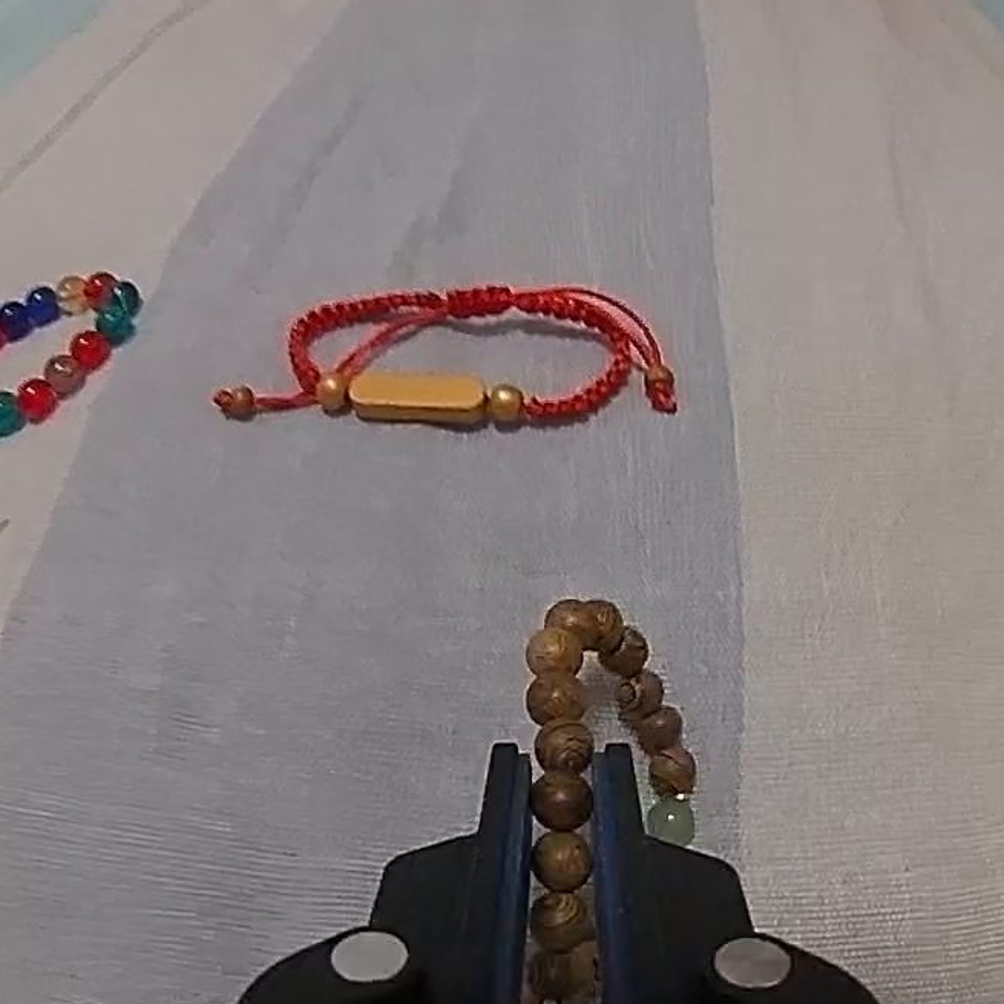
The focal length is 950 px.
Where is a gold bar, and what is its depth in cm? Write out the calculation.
Pixel: (387, 393)
Endpoints: (349, 394), (484, 401)
Apparent span = √((484 − 349)² + (401 − 394)²) = 135 px
Actual span ≈ 2.9 cm
Distance = focal length × actual span / apparent span = 950 × 2.9 / 135 = 20.4 cm
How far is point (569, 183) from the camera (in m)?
0.253
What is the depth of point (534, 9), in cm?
33.3
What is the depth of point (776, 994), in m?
0.073
